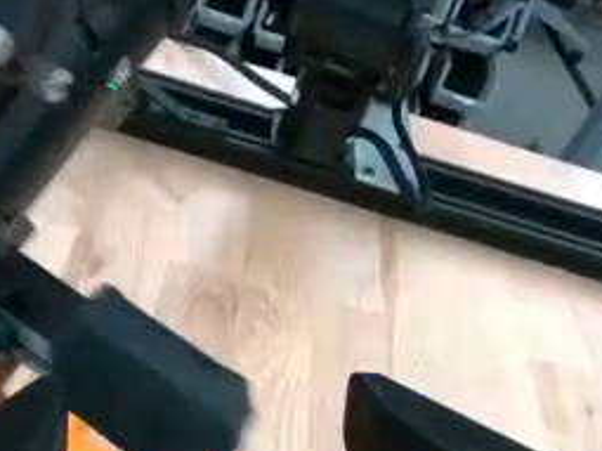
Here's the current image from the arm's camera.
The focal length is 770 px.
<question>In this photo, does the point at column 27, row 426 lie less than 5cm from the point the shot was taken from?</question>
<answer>No.</answer>
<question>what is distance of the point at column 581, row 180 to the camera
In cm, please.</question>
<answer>74cm.</answer>
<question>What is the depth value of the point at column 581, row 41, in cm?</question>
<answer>388cm.</answer>
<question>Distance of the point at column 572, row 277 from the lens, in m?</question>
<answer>0.62m.</answer>
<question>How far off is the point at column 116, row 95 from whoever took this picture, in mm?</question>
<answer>157mm.</answer>
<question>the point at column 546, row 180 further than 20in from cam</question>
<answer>Yes.</answer>
